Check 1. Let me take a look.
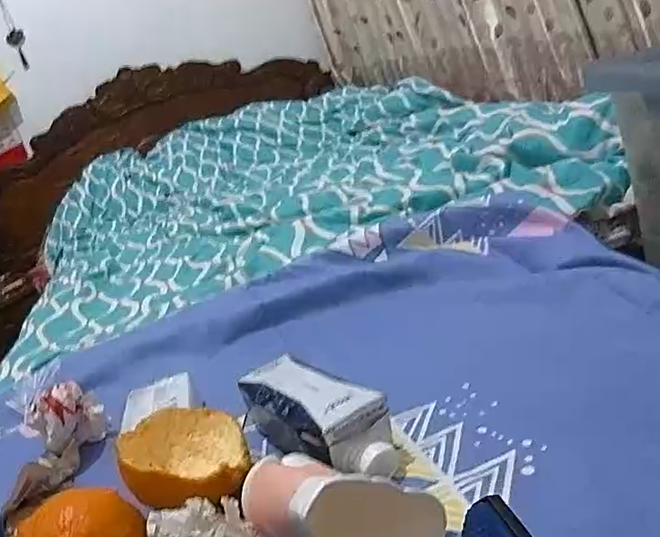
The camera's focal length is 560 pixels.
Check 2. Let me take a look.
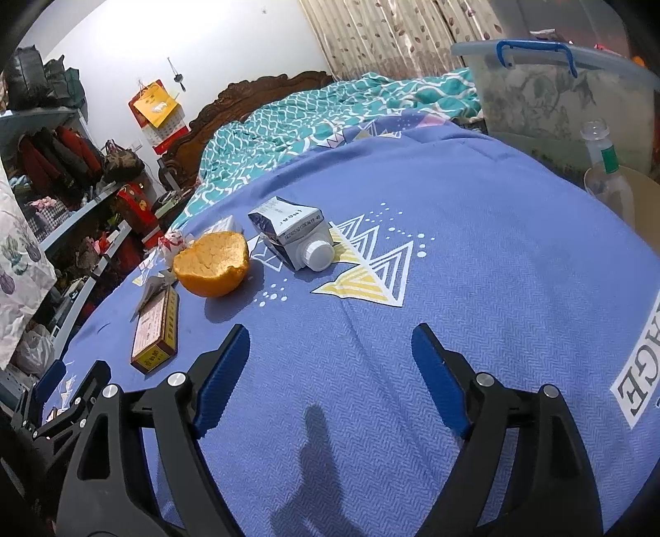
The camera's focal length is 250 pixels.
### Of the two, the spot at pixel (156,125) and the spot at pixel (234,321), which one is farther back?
As for the spot at pixel (156,125) and the spot at pixel (234,321), the farther away is the spot at pixel (156,125).

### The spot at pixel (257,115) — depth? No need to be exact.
Along the camera's viewing axis, the spot at pixel (257,115) is 1.7 metres out.

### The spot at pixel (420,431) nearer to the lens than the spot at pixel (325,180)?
yes

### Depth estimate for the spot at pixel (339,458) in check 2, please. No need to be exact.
The camera is separated from the spot at pixel (339,458) in check 2 by 0.1 metres.

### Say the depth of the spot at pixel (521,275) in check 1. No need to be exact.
The depth of the spot at pixel (521,275) in check 1 is 0.5 metres.

